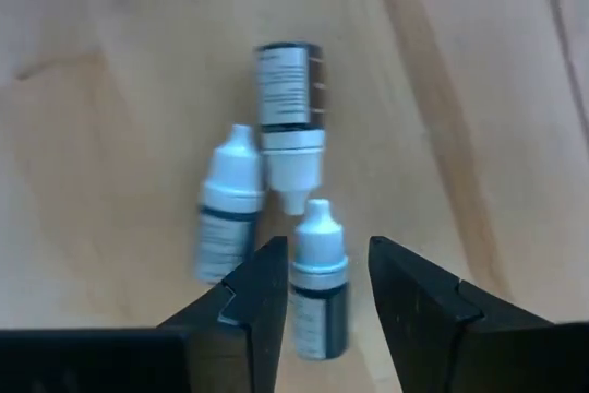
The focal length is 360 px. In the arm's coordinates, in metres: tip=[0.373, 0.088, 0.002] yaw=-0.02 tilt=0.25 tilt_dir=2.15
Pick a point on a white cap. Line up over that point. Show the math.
White cap: pixel (232, 187)
Where the gripper would land: (336, 255)
Error right in the picture ≈ -0.030 m
Error up in the picture ≈ 0.021 m
Picture right, in the arm's axes = (cos(yaw), sin(yaw)) = (cos(-0.02), sin(-0.02)) = (1.000, -0.020)
Picture up, in the arm's axes = (-sin(yaw), cos(yaw)) = (0.020, 1.000)
Move = error right * picture right + error up * picture up = -0.030 * (1.000, -0.020) + 0.021 * (0.020, 1.000) = (-0.030, 0.022) m
New position = tip + move = (0.373, 0.088) + (-0.030, 0.022) = (0.343, 0.110) m
Distance to move = sqrt((-0.030)^2 + 0.022^2) = 0.037 m
Lined up to begin with (within 0.02 m)? 0.037 >= 0.02, so no
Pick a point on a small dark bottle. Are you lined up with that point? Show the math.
Small dark bottle: pixel (320, 266)
Where the gripper would land: (336, 255)
Error right in the picture ≈ -0.005 m
Error up in the picture ≈ -0.001 m
Picture right, in the arm's axes = (cos(yaw), sin(yaw)) = (cos(-0.02), sin(-0.02)) = (1.000, -0.020)
Picture up, in the arm's axes = (-sin(yaw), cos(yaw)) = (0.020, 1.000)
Move = error right * picture right + error up * picture up = -0.005 * (1.000, -0.020) + (-0.001) * (0.020, 1.000) = (-0.005, -0.001) m
New position = tip + move = (0.373, 0.088) + (-0.005, -0.001) = (0.368, 0.087) m
Distance to move = sqrt((-0.005)^2 + (-0.001)^2) = 0.005 m
Lined up (within 0.02 m)? 0.005 < 0.02, so yes
